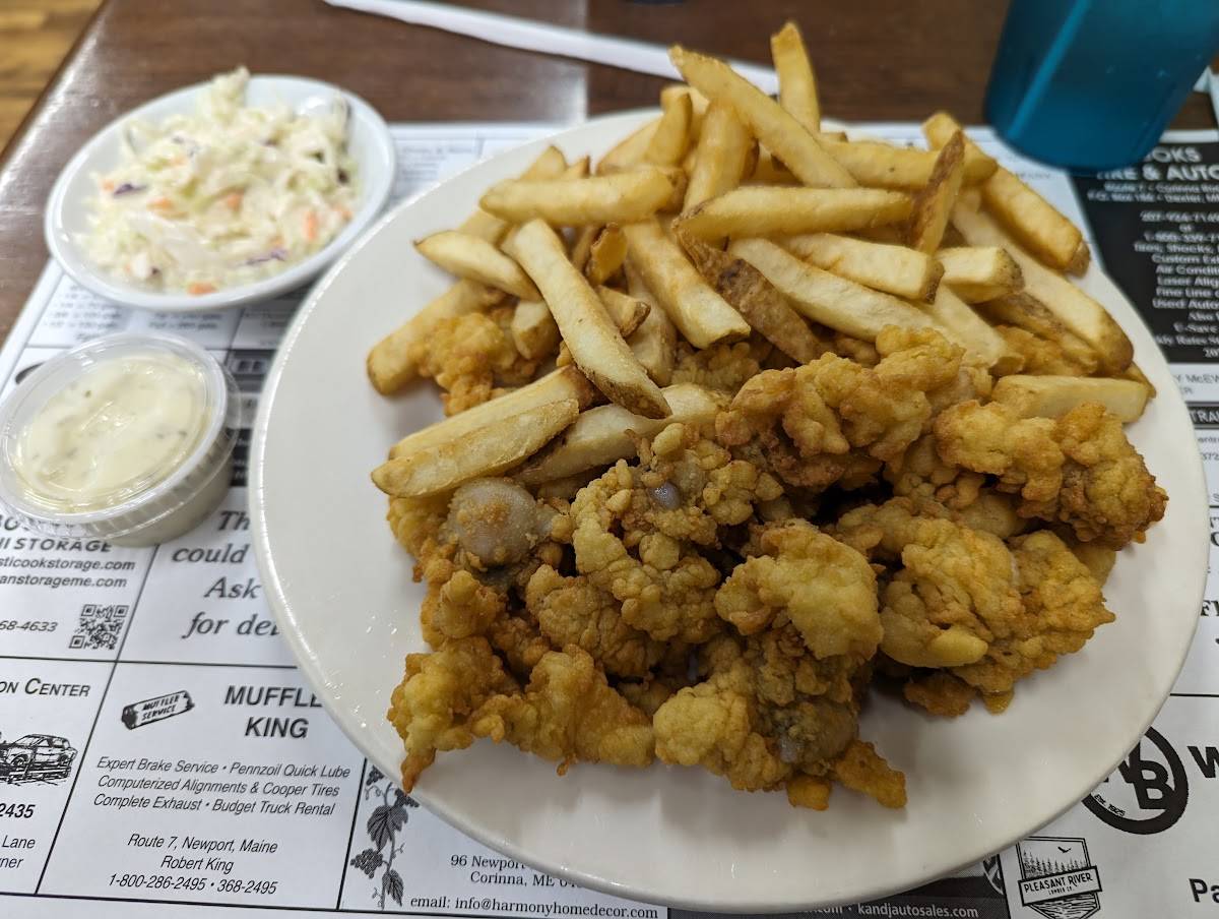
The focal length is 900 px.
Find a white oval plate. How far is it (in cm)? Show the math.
Position in the image: (659, 801)
Opposite edges: (257, 493), (1098, 779)
Apparent size = √((1098 − 257)² + (779 − 493)²) = 888 px
True size ≈ 21.2 cm
Depth = focal length × true size / apparent size = 900 × 21.2 / 888 = 21.5 cm
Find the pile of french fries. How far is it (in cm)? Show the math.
Position in the image: (740, 273)
Opposite edges: (374, 347), (1069, 225)
Apparent size = √((1069 − 374)² + (347 − 225)²) = 706 px
True size ≈ 19.9 cm
Depth = focal length × true size / apparent size = 900 × 19.9 / 706 = 25.4 cm
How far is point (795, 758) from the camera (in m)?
0.201
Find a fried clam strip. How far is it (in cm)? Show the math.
Position in the image: (975, 596)
Opposite edges: (839, 537), (1083, 642)
Apparent size = √((1083 − 839)² + (642 − 537)²) = 266 px
True size ≈ 6.1 cm
Depth = focal length × true size / apparent size = 900 × 6.1 / 266 = 20.6 cm
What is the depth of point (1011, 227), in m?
0.276
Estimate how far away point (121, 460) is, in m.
0.280
